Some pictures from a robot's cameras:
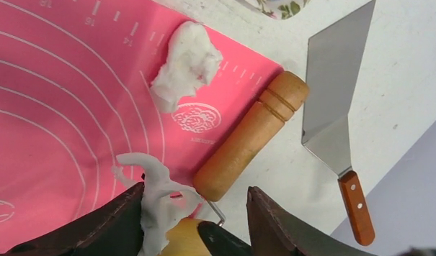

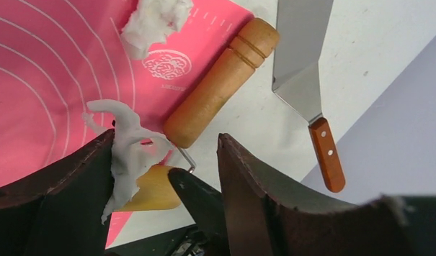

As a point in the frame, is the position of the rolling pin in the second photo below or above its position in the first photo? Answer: above
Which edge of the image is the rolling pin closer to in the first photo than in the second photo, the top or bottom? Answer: bottom
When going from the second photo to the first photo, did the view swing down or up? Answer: up
